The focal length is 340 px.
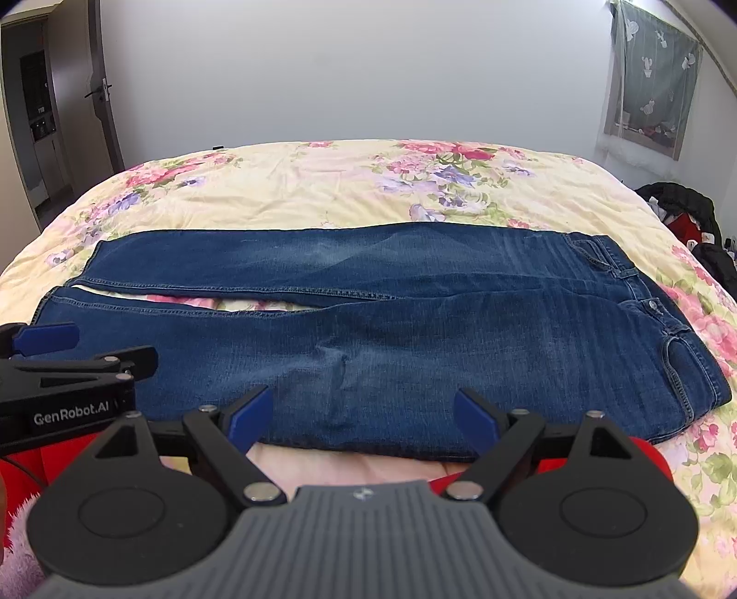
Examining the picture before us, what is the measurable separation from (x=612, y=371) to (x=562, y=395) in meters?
0.08

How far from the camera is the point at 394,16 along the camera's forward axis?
4.530 ft

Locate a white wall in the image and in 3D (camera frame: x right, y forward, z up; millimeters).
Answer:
(346, 69), at (-111, 1615, 1366)

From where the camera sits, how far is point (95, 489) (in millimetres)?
45

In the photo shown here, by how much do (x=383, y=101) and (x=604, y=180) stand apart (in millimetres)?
1403

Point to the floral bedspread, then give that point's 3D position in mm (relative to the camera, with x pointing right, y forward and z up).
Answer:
[322,184], at (-93, 701, 268)

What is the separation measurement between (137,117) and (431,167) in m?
2.31

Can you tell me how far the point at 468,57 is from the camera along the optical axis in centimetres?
149.6

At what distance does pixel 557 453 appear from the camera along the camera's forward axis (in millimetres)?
78

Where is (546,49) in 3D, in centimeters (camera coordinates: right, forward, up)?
(105.9, 137.7, 152.2)

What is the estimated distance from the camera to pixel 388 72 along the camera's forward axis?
63.36 inches

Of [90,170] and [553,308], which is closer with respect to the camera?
[553,308]

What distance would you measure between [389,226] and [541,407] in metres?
0.37

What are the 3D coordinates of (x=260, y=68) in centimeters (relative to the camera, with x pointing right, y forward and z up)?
(-62.6, 161.6, 143.3)

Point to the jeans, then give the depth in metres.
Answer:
(368,332), 0.369 metres

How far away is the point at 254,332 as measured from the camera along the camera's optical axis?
0.37 meters

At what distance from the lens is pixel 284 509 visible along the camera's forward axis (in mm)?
50

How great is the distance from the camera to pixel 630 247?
20.29 inches

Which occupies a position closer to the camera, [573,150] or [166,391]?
[166,391]

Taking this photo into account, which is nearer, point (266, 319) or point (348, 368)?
point (348, 368)
